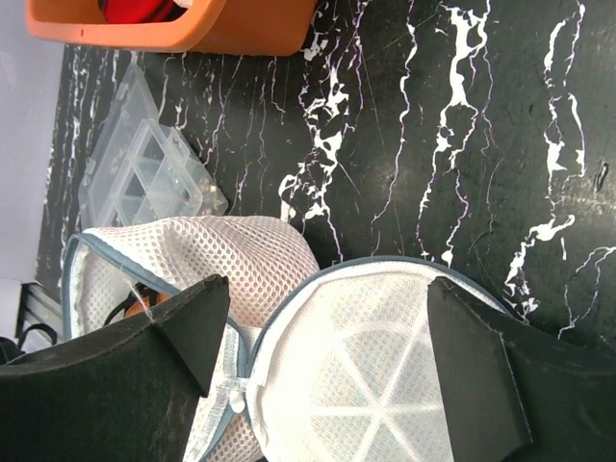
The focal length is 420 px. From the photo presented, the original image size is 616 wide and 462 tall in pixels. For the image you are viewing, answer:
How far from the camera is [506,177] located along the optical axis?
0.223 meters

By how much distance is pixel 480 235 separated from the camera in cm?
23.1

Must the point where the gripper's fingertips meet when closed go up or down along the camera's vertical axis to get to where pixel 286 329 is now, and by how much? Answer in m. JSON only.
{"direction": "down", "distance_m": 0.037}

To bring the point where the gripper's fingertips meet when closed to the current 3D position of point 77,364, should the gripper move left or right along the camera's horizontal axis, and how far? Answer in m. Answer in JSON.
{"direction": "left", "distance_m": 0.044}

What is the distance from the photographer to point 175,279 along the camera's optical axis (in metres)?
0.223

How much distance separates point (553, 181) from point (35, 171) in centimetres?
77.9

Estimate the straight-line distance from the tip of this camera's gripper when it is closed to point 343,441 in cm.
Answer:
11.9

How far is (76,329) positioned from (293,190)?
18.4 cm

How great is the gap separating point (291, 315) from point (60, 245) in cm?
56.7

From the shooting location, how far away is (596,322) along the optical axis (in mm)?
188

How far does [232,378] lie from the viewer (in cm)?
24.3

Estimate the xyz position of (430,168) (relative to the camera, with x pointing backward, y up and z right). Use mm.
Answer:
(-255, 39, 77)

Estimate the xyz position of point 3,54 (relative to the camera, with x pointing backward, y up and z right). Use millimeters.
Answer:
(-679, 269, -461)

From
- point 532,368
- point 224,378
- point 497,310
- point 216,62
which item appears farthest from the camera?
point 216,62

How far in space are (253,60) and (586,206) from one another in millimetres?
300

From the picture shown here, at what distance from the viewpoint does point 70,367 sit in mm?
70

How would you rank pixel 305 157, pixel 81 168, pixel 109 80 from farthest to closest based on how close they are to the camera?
1. pixel 81 168
2. pixel 109 80
3. pixel 305 157

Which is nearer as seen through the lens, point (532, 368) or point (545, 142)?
point (532, 368)

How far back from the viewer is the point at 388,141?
278mm

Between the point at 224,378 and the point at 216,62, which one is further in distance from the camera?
the point at 216,62

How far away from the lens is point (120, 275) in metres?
0.319

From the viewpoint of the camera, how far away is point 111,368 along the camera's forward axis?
7.8cm

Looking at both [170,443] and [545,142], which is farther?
[545,142]

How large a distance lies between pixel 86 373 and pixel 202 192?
336mm

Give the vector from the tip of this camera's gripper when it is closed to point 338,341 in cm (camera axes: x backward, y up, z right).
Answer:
(-7.7, -4.1, 1.0)

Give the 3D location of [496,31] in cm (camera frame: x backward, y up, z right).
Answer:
(-23.3, 11.6, 11.0)

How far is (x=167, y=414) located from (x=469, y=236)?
18.9 cm
